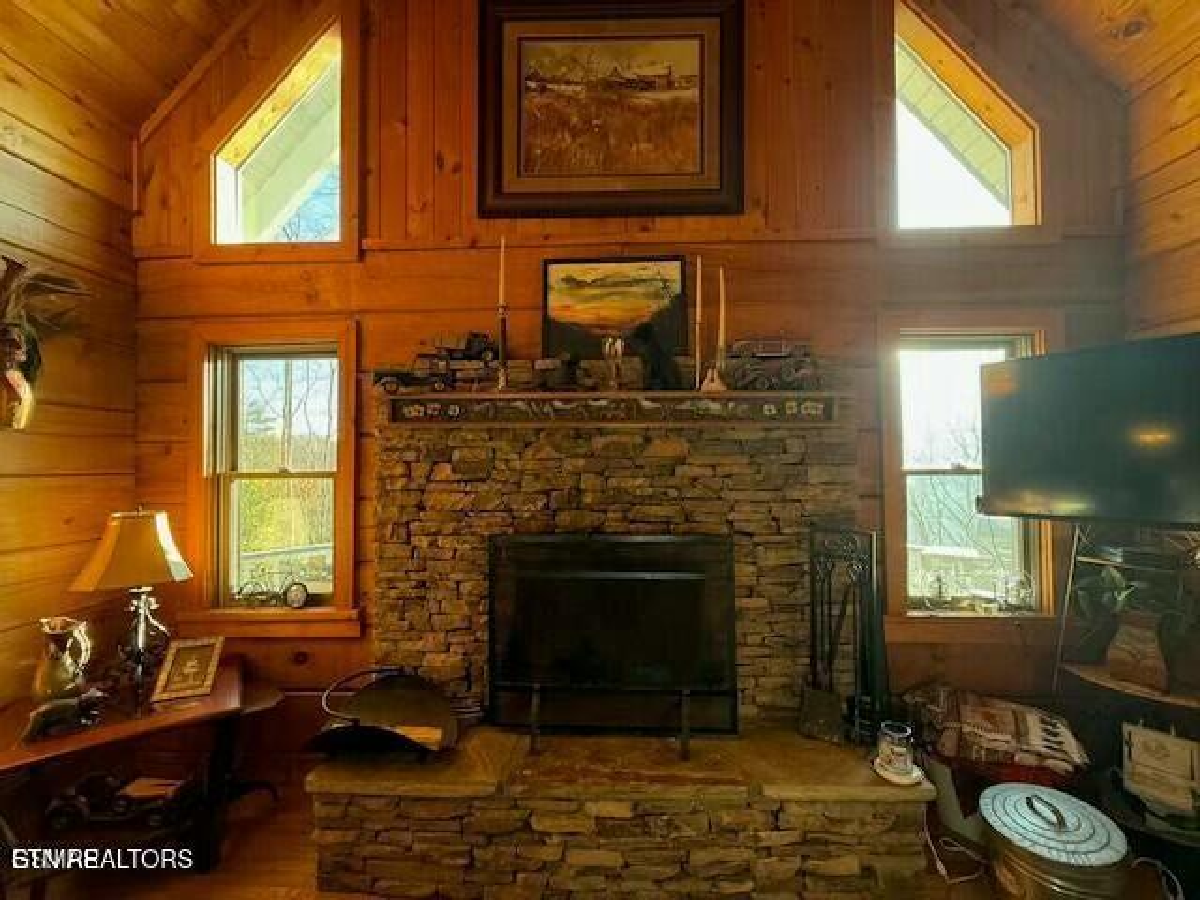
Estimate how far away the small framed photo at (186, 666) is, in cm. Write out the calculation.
Edges: (150, 701), (223, 638)
Real size ≈ 39.0 cm
Apparent size = √((223 − 150)² + (701 − 638)²) = 96 px
Focal length ≈ 510 px
Depth = focal length × real size ÷ apparent size = 510 × 39.0 ÷ 96 = 207.2 cm
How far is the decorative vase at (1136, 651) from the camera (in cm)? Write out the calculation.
Edges: (1136, 610), (1137, 686)
Real size ≈ 27.9 cm
Apparent size = √((1137 − 1136)² + (686 − 610)²) = 76 px
Depth = focal length × real size ÷ apparent size = 510 × 27.9 ÷ 76 = 187.2 cm
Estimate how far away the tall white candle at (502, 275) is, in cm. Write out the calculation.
Edges: (502, 237), (502, 315)
Real size ≈ 33.8 cm
Apparent size = 315 − 237 = 78 px
Depth = focal length × real size ÷ apparent size = 510 × 33.8 ÷ 78 = 221.0 cm
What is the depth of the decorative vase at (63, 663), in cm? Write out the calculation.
Edges: (66, 615), (58, 698)
Real size ≈ 30.2 cm
Apparent size = √((66 − 58)² + (698 − 615)²) = 83 px
Depth = focal length × real size ÷ apparent size = 510 × 30.2 ÷ 83 = 185.6 cm
